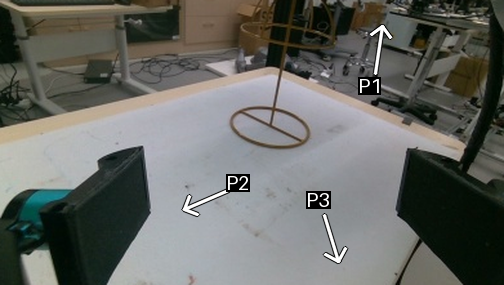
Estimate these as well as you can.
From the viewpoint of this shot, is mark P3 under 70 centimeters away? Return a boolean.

True

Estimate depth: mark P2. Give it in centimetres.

35.4 centimeters.

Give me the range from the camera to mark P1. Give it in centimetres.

438.5 centimeters.

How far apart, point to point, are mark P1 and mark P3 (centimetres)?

489.4 centimeters.

